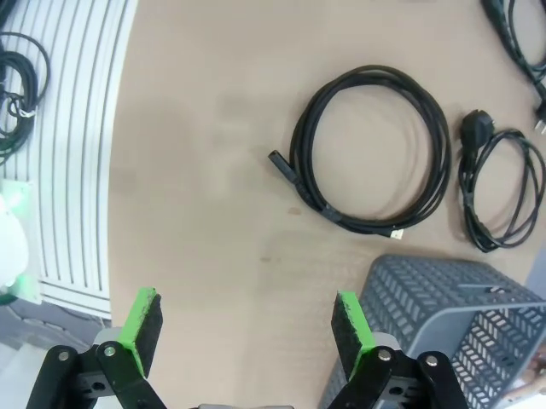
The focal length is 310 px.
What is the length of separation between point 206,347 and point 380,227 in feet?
0.80

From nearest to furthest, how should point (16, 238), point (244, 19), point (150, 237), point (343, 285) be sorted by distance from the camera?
1. point (244, 19)
2. point (150, 237)
3. point (343, 285)
4. point (16, 238)

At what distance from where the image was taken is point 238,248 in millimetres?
310

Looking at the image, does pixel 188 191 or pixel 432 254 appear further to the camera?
pixel 432 254

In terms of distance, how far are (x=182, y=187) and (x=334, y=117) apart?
0.16 metres

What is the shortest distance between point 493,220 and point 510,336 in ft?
0.51

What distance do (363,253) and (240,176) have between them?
0.505 feet

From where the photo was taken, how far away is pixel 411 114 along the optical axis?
0.28m

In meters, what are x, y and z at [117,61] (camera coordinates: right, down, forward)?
(-0.225, -0.216, 0.371)

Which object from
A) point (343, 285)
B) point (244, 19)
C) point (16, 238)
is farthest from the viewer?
point (16, 238)

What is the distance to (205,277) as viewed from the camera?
316 millimetres

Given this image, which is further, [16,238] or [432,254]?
[16,238]

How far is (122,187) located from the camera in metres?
0.28

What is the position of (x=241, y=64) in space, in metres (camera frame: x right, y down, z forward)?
(-0.029, -0.133, 0.258)

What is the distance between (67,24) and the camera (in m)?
0.34

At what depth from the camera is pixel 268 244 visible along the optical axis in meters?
0.31

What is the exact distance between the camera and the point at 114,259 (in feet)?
0.99

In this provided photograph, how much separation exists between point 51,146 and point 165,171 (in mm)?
278

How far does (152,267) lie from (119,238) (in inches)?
1.82

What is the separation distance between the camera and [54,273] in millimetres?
447

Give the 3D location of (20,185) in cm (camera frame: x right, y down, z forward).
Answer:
(-41.7, -4.3, 38.7)

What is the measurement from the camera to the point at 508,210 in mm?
329

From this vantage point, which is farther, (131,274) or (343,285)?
(343,285)
